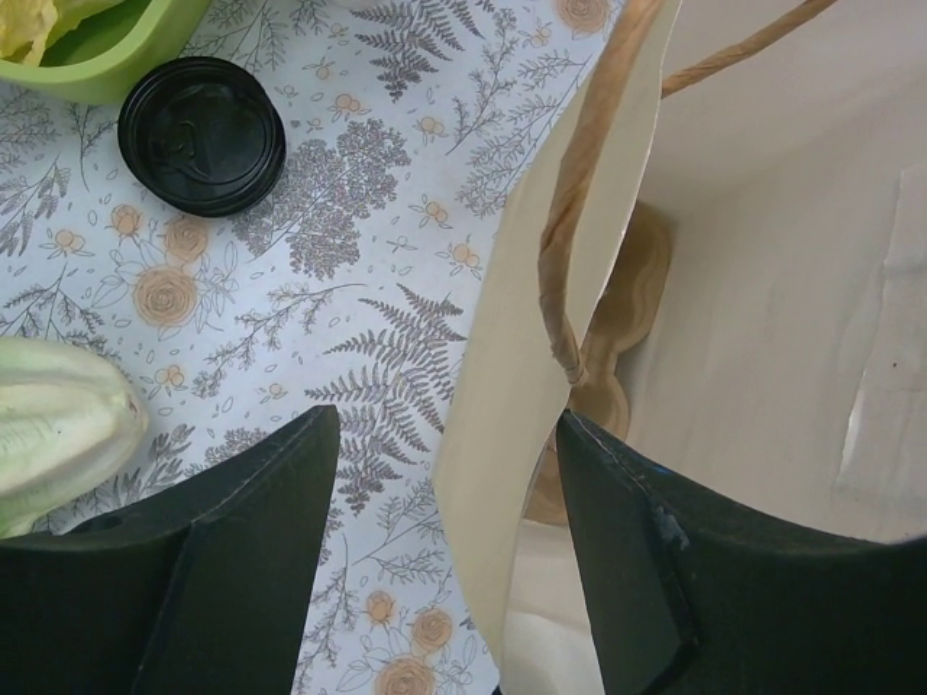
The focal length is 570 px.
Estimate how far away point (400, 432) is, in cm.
38.8
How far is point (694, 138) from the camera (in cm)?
27.7
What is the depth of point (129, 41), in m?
0.29
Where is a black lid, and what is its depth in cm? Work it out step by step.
Location: (200, 126)
Opposite edges: (145, 77), (265, 197)
Span in pixels = √((265 - 145)² + (197 - 77)²) = 170 px
True span ≈ 9.7 cm
Depth = focal length × true span / span in pixels = 570 × 9.7 / 170 = 32.5 cm
